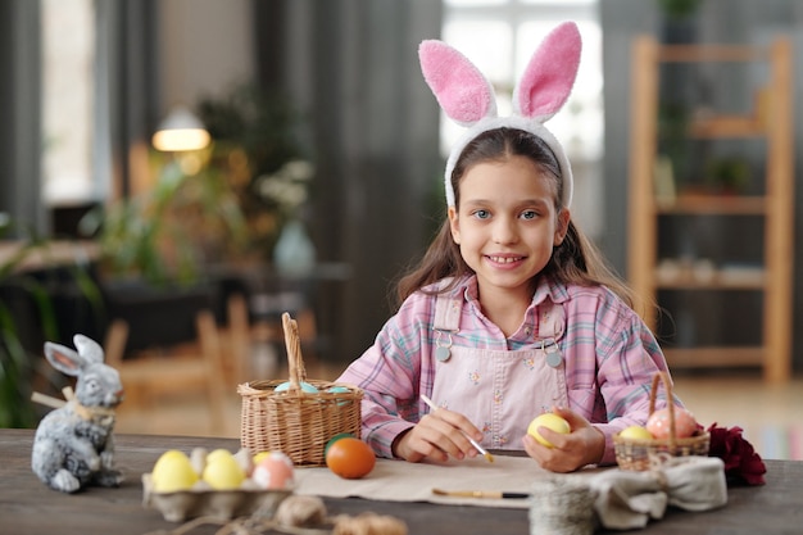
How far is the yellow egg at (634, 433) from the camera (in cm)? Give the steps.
Opposite edges: (619, 433), (651, 434)
Actual size ~ 3.5 cm
Size in pixels = sqrt((651 - 619)**2 + (434 - 433)**2) = 32 px
Focal length ~ 1880 px
Depth = focal length * actual size / size in pixels = 1880 * 3.5 / 32 = 205.6 cm
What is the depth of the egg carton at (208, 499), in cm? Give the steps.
Opposite edges: (142, 478), (292, 494)
Actual size ~ 15.0 cm
Size in pixels = sqrt((292 - 142)**2 + (494 - 478)**2) = 151 px
Depth = focal length * actual size / size in pixels = 1880 * 15.0 / 151 = 186.8 cm
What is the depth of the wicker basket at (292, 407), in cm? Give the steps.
Opposite edges: (293, 319), (294, 464)
Actual size ~ 16.3 cm
Size in pixels = sqrt((294 - 293)**2 + (464 - 319)**2) = 145 px
Depth = focal length * actual size / size in pixels = 1880 * 16.3 / 145 = 211.3 cm
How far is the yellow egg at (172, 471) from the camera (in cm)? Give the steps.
Opposite edges: (151, 477), (198, 477)
Actual size ~ 4.7 cm
Size in pixels = 198 - 151 = 47 px
Depth = focal length * actual size / size in pixels = 1880 * 4.7 / 47 = 188.0 cm
